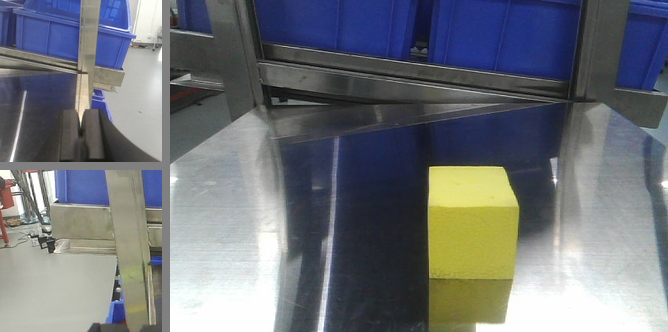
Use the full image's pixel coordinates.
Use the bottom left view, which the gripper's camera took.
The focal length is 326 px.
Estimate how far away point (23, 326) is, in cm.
190.1
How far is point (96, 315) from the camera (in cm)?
193.7
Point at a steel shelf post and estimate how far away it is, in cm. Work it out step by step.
Position in the image: (129, 238)
Opposite edges: (114, 236), (147, 232)
Size in pixels = √((147 − 114)² + (236 − 232)²) = 33 px
Actual size ≈ 6.2 cm
Distance = focal length × actual size ÷ size in pixels = 326 × 6.2 ÷ 33 = 61.2 cm
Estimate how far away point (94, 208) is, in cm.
63.1
